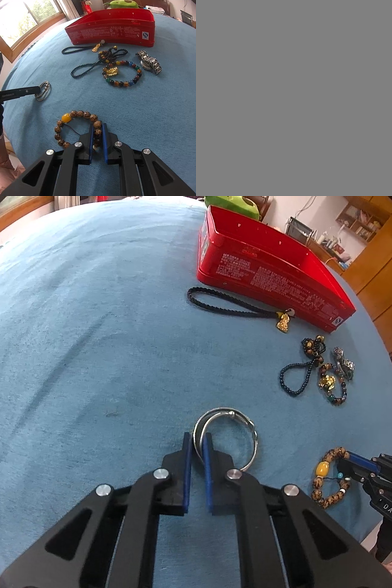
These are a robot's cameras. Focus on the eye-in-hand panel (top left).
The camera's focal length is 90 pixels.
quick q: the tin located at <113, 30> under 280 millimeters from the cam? yes
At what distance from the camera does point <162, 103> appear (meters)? 0.113
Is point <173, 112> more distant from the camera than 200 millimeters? no
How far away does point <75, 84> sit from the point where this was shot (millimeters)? 172
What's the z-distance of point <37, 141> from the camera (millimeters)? 138
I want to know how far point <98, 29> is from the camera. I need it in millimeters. 185
